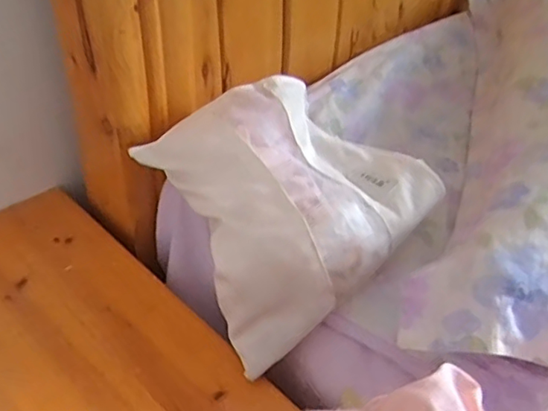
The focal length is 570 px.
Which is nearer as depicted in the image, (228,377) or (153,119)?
(228,377)

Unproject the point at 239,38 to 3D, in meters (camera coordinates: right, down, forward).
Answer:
(-0.033, -0.160, 0.544)

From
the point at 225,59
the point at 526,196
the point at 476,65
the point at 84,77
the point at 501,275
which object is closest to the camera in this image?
the point at 501,275

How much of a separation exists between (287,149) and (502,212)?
0.166 meters

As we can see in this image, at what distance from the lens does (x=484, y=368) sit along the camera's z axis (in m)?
0.366

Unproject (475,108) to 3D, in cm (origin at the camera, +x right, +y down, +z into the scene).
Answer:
(22.0, -10.6, 61.6)

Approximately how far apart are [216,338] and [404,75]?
1.282 feet

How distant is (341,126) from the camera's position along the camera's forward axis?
0.563 m

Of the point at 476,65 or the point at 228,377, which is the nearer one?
the point at 228,377

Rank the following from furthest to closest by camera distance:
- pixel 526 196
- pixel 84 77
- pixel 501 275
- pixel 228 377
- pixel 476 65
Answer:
pixel 476 65 → pixel 84 77 → pixel 228 377 → pixel 526 196 → pixel 501 275

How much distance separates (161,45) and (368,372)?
296 millimetres

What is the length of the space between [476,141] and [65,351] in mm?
416

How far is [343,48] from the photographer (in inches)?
26.54

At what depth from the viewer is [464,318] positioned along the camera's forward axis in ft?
1.097

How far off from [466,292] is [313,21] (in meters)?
0.378

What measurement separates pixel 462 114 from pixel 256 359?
0.378 meters

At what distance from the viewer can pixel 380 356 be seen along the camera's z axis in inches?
15.42

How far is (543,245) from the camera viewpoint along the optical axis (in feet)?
1.121

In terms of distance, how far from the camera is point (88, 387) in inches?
15.93

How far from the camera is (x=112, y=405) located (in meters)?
0.394

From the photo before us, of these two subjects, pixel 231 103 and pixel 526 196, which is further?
pixel 231 103

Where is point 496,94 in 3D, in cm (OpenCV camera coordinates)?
(22.7, -11.3, 57.3)

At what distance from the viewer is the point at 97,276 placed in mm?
482
